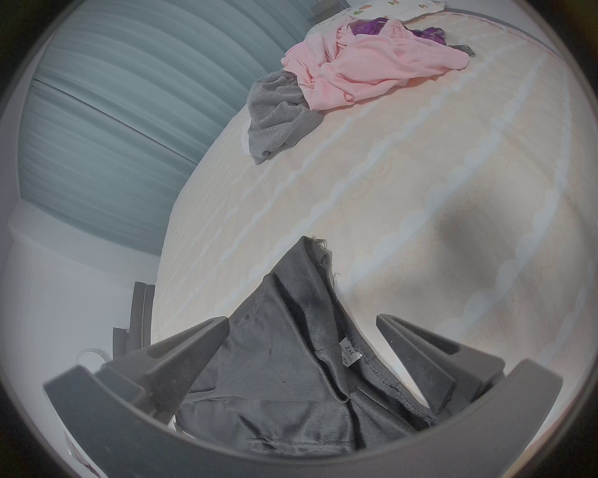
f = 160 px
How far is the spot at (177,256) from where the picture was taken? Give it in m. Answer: 0.494 meters
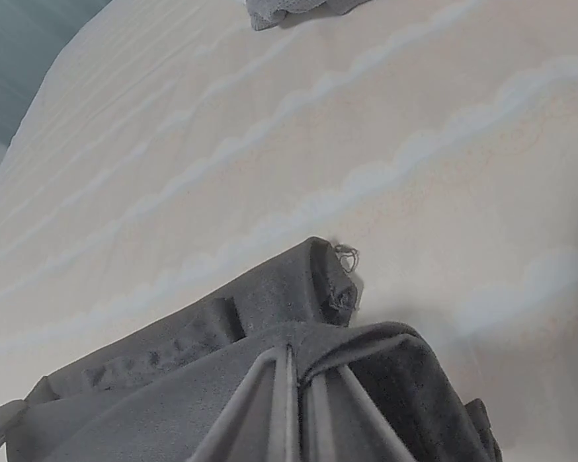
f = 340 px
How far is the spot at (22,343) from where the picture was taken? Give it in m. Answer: 0.306 meters
